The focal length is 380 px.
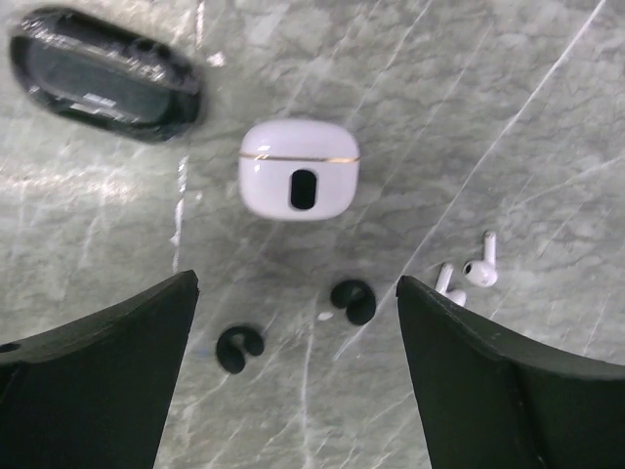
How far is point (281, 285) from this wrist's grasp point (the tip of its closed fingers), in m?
0.06

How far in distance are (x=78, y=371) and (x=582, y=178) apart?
260 mm

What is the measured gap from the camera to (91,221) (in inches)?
6.97

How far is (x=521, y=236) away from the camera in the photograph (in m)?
0.23

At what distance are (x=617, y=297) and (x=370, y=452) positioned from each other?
20.3cm

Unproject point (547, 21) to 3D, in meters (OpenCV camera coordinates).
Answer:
(0.116, -0.106, 0.186)

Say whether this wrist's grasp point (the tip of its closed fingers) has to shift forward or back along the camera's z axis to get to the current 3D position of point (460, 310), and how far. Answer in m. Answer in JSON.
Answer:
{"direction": "back", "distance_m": 0.045}

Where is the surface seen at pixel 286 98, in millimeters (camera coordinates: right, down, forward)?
(-11, -64, 175)

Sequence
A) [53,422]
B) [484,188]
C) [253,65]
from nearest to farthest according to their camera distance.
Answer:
1. [53,422]
2. [253,65]
3. [484,188]

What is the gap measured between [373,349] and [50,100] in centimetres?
20.4

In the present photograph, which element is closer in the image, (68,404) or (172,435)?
(68,404)

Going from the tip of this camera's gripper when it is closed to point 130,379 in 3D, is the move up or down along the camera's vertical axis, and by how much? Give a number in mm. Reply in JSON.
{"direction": "down", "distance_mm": 19}

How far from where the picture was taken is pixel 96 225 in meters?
0.18

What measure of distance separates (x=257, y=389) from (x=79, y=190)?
0.479ft

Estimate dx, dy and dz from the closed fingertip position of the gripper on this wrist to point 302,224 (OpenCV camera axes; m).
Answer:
(0.001, -0.024, 0.049)

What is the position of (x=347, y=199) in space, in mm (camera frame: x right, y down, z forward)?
(17, -17, 177)

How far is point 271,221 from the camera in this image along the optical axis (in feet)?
0.64

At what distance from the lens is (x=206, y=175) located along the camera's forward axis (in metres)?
0.18

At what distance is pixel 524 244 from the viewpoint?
230 mm

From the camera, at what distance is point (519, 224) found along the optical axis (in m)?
0.22

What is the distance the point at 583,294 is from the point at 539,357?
22.8cm

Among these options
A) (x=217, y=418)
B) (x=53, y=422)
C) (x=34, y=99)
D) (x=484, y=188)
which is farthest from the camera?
(x=217, y=418)

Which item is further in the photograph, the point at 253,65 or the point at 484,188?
the point at 484,188

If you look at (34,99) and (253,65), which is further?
(253,65)

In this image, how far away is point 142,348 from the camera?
4.13 inches

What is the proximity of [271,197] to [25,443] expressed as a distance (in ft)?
0.39

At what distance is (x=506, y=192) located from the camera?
0.21m
